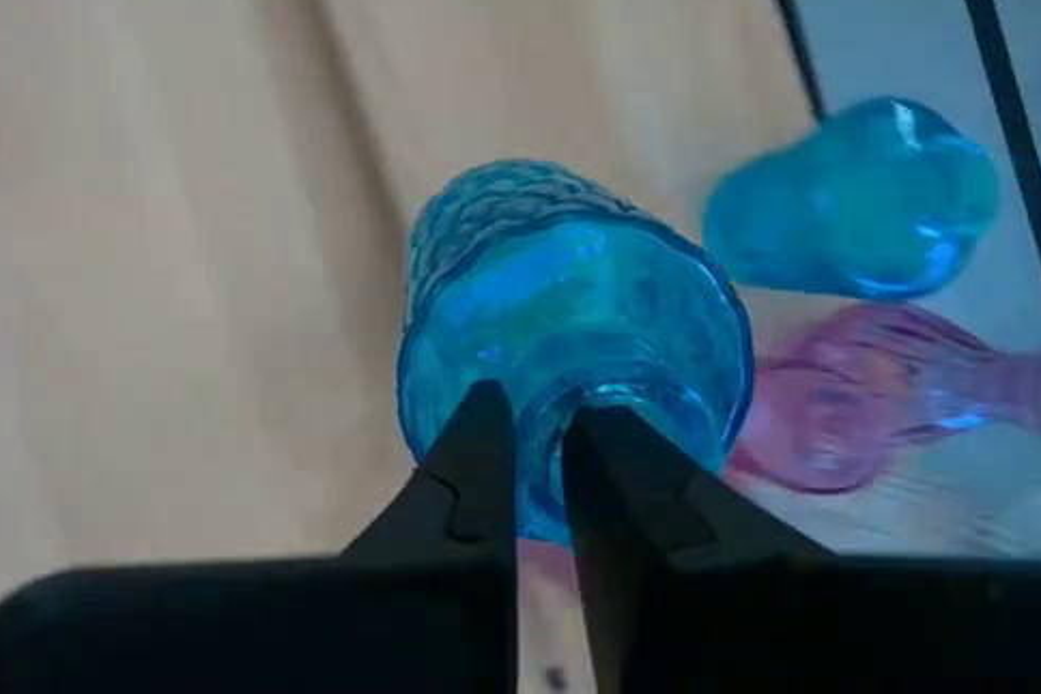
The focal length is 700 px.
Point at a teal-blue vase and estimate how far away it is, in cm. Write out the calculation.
Pixel: (850, 218)
Edge pixels: (811, 135), (900, 299)
Size in pixels = √((900 - 811)² + (299 - 135)²) = 187 px
True size ≈ 6.8 cm
Distance = focal length × true size / size in pixels = 700 × 6.8 / 187 = 25.5 cm
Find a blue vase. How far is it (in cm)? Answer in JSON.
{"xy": [573, 306], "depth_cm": 11.3}
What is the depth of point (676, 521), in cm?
6.6
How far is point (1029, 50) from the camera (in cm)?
143.4
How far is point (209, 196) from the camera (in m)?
0.30
